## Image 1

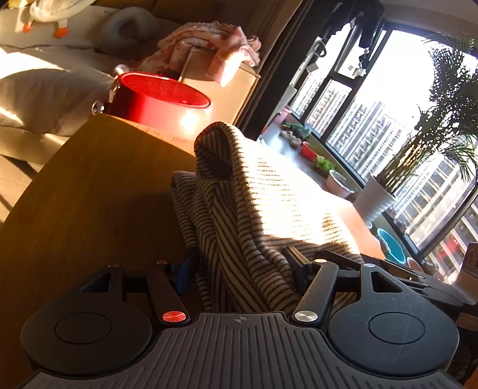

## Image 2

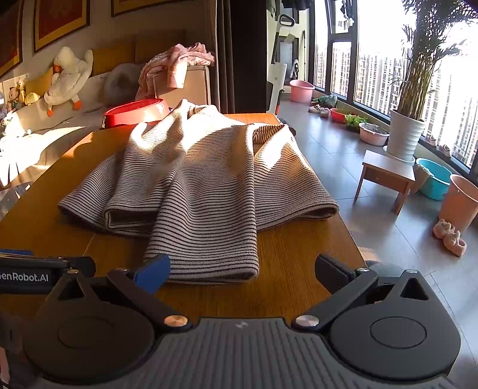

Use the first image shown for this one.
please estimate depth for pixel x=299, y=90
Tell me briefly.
The image puts pixel x=299, y=90 at a depth of 3.562 m.
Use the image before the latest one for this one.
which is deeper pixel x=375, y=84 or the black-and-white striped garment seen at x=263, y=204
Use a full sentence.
Of pixel x=375, y=84 and the black-and-white striped garment seen at x=263, y=204, the more distant from the viewpoint is pixel x=375, y=84.
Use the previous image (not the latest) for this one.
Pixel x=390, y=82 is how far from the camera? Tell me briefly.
Pixel x=390, y=82 lies at roughly 1.919 m from the camera.
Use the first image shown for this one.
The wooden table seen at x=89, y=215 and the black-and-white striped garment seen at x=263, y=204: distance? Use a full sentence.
distance from the wooden table seen at x=89, y=215 to the black-and-white striped garment seen at x=263, y=204 is roughly 0.139 m
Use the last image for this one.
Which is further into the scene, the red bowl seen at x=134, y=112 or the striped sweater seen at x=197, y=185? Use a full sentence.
Checking the red bowl seen at x=134, y=112 against the striped sweater seen at x=197, y=185, the farther from the camera turns out to be the red bowl.
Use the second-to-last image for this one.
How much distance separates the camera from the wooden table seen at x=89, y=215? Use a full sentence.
The estimated depth of the wooden table seen at x=89, y=215 from the camera is 0.154 m.
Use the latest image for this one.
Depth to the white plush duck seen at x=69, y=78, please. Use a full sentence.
Measured from the camera, the white plush duck seen at x=69, y=78 is 1.127 m away.
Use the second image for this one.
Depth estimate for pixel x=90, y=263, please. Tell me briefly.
Pixel x=90, y=263 sits 0.144 m from the camera.
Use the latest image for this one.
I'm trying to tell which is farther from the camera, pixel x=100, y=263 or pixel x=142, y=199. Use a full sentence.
Between pixel x=100, y=263 and pixel x=142, y=199, the object deeper in the scene is pixel x=142, y=199.
